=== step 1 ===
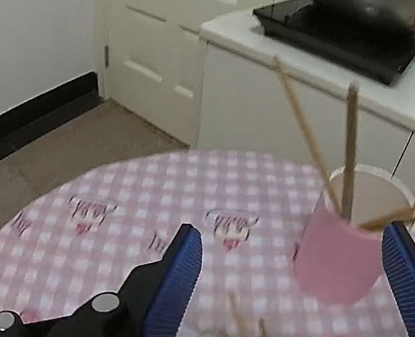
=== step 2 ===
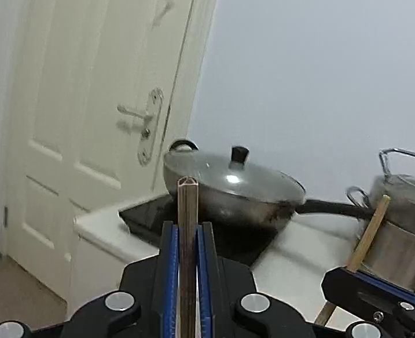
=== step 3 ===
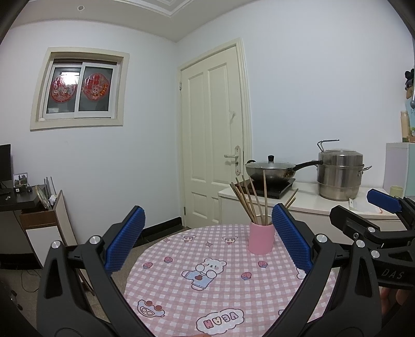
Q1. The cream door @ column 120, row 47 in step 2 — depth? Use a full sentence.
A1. The distance between the lens and the cream door @ column 120, row 47 in step 2 is 115.1 centimeters.

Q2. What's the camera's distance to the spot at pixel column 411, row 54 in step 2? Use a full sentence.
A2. Looking through the camera, the spot at pixel column 411, row 54 in step 2 is about 78.2 centimeters away.

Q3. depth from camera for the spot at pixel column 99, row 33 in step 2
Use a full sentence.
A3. Measured from the camera, the spot at pixel column 99, row 33 in step 2 is 118.7 centimeters away.

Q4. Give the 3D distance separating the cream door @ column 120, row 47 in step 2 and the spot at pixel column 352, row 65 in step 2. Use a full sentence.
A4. The actual distance between the cream door @ column 120, row 47 in step 2 and the spot at pixel column 352, row 65 in step 2 is close to 75.2 centimeters.

